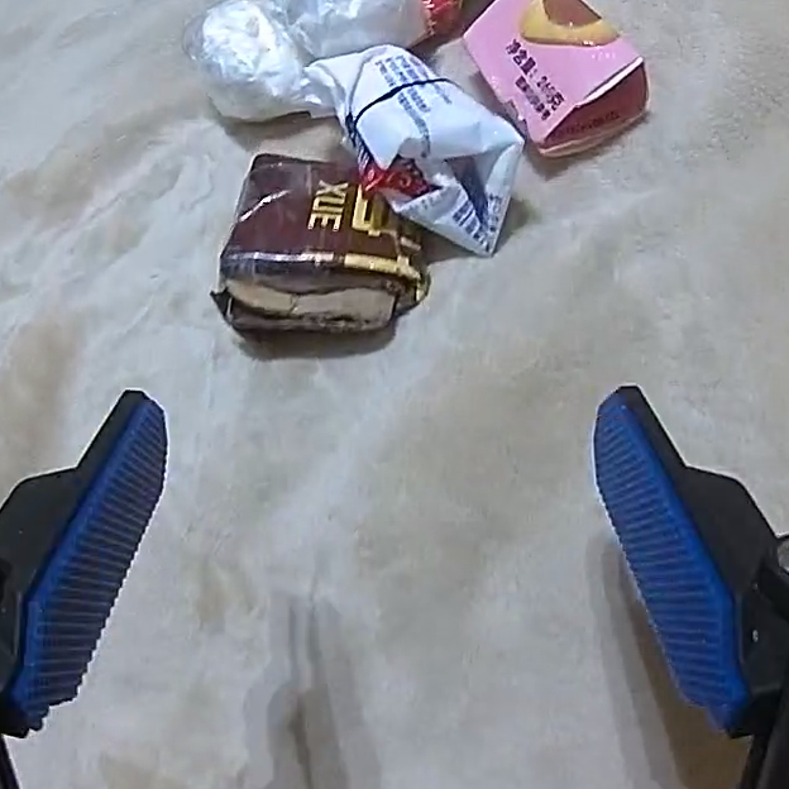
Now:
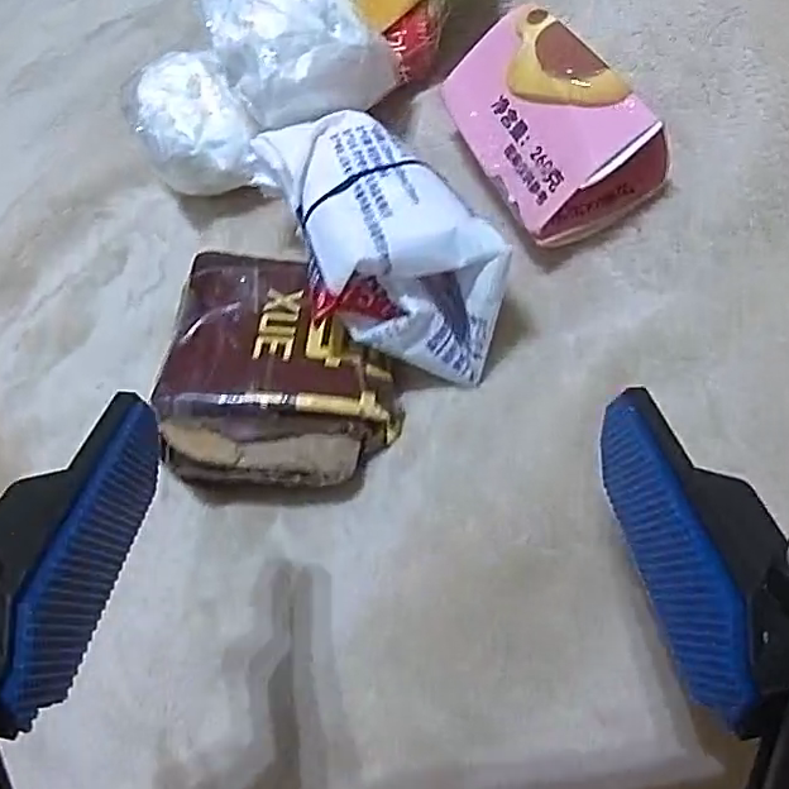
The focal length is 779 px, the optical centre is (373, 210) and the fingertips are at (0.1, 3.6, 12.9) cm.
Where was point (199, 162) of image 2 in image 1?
[255, 88]
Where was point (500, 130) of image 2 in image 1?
[512, 66]
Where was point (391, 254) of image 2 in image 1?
[430, 136]
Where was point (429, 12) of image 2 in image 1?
out of view
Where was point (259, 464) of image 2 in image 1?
[310, 312]
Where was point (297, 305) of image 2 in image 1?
[344, 192]
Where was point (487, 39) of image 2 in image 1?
out of view
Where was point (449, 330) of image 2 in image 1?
[471, 205]
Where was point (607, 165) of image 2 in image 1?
[599, 88]
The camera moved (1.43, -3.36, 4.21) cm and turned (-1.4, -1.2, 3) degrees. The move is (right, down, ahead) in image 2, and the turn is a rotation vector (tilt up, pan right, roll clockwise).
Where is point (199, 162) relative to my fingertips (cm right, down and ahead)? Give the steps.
Match in image 1: (255, 88)
Lens distortion: small
Corrected for the turn = (255, 88) rotated by (1.4, 1.2, -3) degrees = (264, 75)
Shift in y = 75 − 162 = -87 px
Pixels from centre = 75 − 210 = -135 px
Depth = (focal length × move down − pixels from centre × move ahead) ÷ shift = (779 × (-3.36) − (-135) × 4.21) ÷ (-87) = (-2617.44 − (-568.35)) ÷ (-87) = -2049.09 ÷ (-87) = 23.6 cm
Right of the camera = (x − centre x) × depth ÷ focal length = (199 − 373) × 23.6 ÷ 779 = -5.3 cm
Down from the camera = (y − centre y) × depth ÷ focal length = (162 − 210) × 23.6 ÷ 779 = -1.5 cm
Offset = (right, down, depth) − fingertips = (-5.3, -1.5, 23.6) − (0.1, 3.6, 12.9) = (-5.4, -5.1, 10.7) cm
Between the fingers? no
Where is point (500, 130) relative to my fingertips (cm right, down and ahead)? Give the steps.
Match in image 1: (512, 66)
Lens distortion: small
Corrected for the turn = (512, 66) rotated by (1.4, 1.2, -3) degrees = (521, 38)
Shift in y = 38 − 130 = -92 px
Pixels from centre = 38 − 210 = -172 px
Depth = (focal length × move down − pixels from centre × move ahead) ÷ shift = (779 × (-3.36) − (-172) × 4.21) ÷ (-92) = (-2617.44 − (-724.12)) ÷ (-92) = -1893.32 ÷ (-92) = 20.6 cm
Right of the camera = (x − centre x) × depth ÷ focal length = (500 − 373) × 20.6 ÷ 779 = 3.4 cm
Down from the camera = (y − centre y) × depth ÷ focal length = (130 − 210) × 20.6 ÷ 779 = -2.1 cm
Offset = (right, down, depth) − fingertips = (3.4, -2.1, 20.6) − (0.1, 3.6, 12.9) = (3.3, -5.7, 7.7) cm
Between the fingers? no
